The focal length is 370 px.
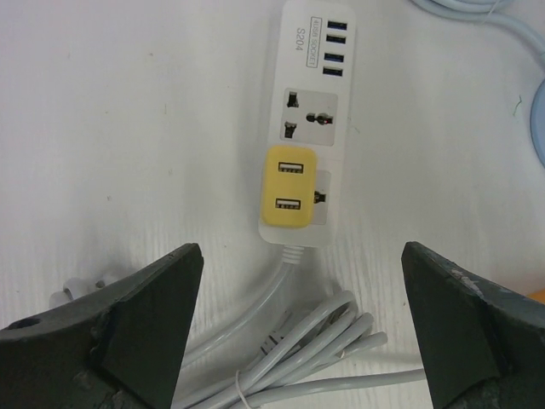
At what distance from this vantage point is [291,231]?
8.71 inches

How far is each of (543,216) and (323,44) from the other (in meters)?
0.203

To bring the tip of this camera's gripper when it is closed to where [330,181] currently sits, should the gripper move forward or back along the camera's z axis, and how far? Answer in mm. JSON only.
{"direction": "forward", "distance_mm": 77}

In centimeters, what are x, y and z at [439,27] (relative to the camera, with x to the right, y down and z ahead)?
(12.5, -13.3, 26.4)

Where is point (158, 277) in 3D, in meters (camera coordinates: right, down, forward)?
(-0.033, 0.021, 0.110)

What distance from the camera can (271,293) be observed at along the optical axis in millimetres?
248

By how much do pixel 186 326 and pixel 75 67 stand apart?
8.39 inches

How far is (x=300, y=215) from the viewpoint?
7.11 inches

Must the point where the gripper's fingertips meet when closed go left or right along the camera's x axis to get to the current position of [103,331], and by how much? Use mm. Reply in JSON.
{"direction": "left", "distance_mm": 48}

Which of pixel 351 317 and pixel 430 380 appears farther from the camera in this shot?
pixel 351 317

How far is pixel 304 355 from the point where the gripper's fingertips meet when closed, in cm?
9.0

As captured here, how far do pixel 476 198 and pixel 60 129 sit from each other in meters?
0.294

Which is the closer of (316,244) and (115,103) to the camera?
(316,244)

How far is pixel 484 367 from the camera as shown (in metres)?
0.079

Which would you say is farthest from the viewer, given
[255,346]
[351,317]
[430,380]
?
[255,346]

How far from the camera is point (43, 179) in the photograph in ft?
0.842

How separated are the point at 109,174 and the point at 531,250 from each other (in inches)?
11.98

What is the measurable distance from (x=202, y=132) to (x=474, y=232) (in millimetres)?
207

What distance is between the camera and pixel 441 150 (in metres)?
0.258

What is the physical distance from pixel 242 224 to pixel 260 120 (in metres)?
0.073

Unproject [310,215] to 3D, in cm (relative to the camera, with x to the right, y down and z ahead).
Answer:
(1.9, 0.5, 18.1)

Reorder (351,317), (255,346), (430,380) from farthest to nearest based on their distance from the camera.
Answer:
(255,346)
(351,317)
(430,380)

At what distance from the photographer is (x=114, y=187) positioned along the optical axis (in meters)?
0.256

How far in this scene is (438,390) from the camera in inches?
4.17

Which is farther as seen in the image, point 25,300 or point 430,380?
point 25,300

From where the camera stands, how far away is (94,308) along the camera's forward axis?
88 mm

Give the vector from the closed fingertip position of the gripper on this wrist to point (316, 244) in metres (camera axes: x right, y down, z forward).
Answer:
(0.015, 0.005, 0.074)
